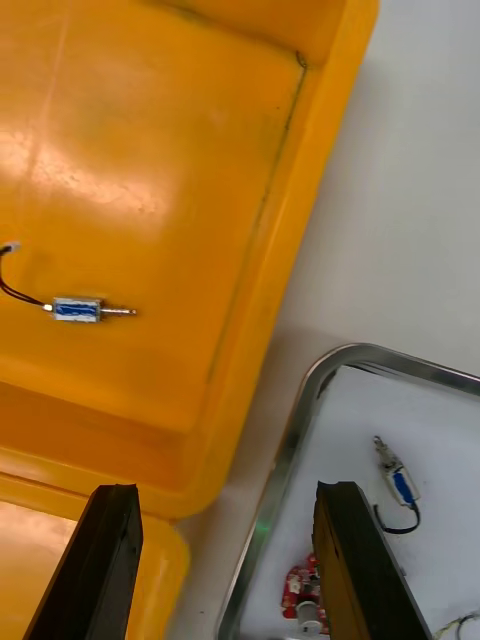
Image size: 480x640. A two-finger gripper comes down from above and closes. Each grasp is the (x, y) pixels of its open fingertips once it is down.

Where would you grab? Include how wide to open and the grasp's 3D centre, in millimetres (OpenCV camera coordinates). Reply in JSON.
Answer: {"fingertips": [[374, 493], [423, 471]], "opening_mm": 39, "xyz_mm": [124, 127, 288]}

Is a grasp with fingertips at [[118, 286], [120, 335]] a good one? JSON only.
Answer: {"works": false, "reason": "misses"}

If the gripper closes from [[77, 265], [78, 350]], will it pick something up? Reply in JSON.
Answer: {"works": true}

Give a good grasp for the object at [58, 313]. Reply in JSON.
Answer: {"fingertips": [[80, 280], [82, 335]]}

